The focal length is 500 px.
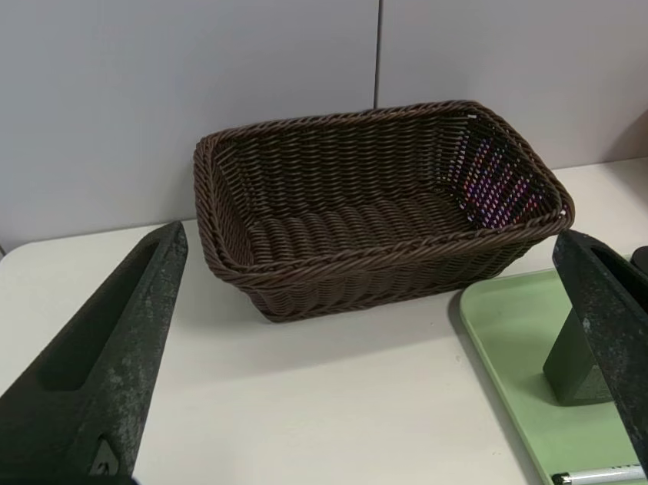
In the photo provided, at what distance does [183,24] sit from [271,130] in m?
0.117

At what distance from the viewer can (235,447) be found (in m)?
0.355

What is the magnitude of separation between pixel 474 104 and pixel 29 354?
0.473 m

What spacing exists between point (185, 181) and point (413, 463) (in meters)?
0.343

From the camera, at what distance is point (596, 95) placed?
537mm

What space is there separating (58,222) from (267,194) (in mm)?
219

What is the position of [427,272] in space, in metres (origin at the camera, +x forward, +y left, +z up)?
(0.409, -0.085, -0.025)

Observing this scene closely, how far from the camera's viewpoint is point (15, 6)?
1.242 ft

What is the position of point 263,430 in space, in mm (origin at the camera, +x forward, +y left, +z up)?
(364, 45, -140)

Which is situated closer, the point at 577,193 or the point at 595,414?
the point at 595,414

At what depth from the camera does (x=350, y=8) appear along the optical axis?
427mm

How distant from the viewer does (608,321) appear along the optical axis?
9.8 centimetres

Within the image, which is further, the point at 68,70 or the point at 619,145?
the point at 619,145

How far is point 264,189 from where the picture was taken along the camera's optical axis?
0.510 metres

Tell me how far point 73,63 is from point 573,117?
1.662 ft

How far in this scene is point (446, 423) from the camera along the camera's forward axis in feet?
1.187

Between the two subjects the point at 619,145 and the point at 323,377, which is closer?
the point at 323,377

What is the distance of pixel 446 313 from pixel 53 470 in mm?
405

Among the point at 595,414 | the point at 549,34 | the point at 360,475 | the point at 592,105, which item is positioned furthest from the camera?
the point at 592,105

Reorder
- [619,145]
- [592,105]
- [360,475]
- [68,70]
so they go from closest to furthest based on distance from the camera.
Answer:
[360,475] < [68,70] < [592,105] < [619,145]

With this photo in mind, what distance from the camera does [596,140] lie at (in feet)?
1.907

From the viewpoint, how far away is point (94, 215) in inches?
20.33

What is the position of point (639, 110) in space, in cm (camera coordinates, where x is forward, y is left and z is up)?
(56.4, -36.4, 15.1)
